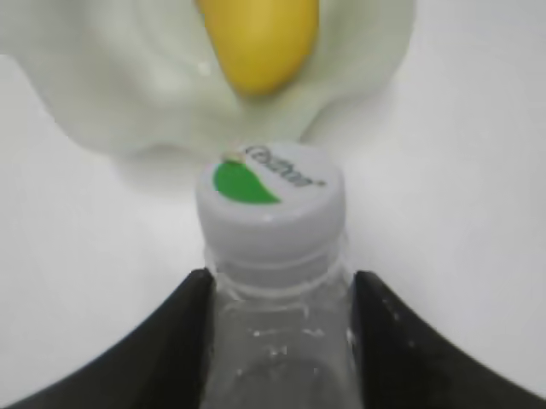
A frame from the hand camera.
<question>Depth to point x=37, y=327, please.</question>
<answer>20.7 cm</answer>
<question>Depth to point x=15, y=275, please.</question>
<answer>21.1 cm</answer>
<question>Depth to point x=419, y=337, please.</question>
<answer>8.3 cm</answer>
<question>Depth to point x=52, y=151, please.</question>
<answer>21.9 cm</answer>
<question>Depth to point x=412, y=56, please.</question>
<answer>23.0 cm</answer>
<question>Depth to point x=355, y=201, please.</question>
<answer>22.1 cm</answer>
